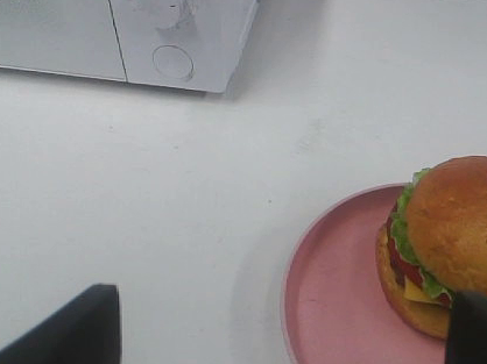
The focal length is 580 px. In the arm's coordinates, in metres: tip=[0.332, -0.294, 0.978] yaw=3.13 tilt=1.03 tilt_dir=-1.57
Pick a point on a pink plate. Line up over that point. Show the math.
Pink plate: at (348, 356)
Spot straight below the gripper: below the picture
Offset right in the picture ≈ 0.041 m
Offset up in the picture ≈ 0.087 m
Picture right, in the arm's axes = (cos(yaw), sin(yaw)) = (cos(3.13), sin(3.13)) = (-1.000, 0.012)
Picture up, in the arm's axes = (-sin(yaw), cos(yaw)) = (-0.012, -1.000)
Move = offset right * picture right + offset up * picture up = 0.041 * (-1.000, 0.012) + 0.087 * (-0.012, -1.000) = (-0.042, -0.087) m
Goal = tip + move = (0.332, -0.294) + (-0.042, -0.087) = (0.290, -0.381) m
Length of the move = sqrt((-0.042)^2 + (-0.087)^2) = 0.097 m
Lined up to begin with (within 0.02 m)? 0.097 >= 0.02, so no
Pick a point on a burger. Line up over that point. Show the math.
Burger: at (477, 247)
Spot straight below the gripper: below the picture
Offset right in the picture ≈ 0.103 m
Offset up in the picture ≈ 0.112 m
Picture right, in the arm's axes = (cos(yaw), sin(yaw)) = (cos(3.13), sin(3.13)) = (-1.000, 0.012)
Picture up, in the arm's axes = (-sin(yaw), cos(yaw)) = (-0.012, -1.000)
Move = offset right * picture right + offset up * picture up = 0.103 * (-1.000, 0.012) + 0.112 * (-0.012, -1.000) = (-0.104, -0.111) m
Goal = tip + move = (0.332, -0.294) + (-0.104, -0.111) = (0.228, -0.405) m
Length of the move = sqrt((-0.104)^2 + (-0.111)^2) = 0.152 m
Lined up to begin with (within 0.02 m)? 0.152 >= 0.02, so no
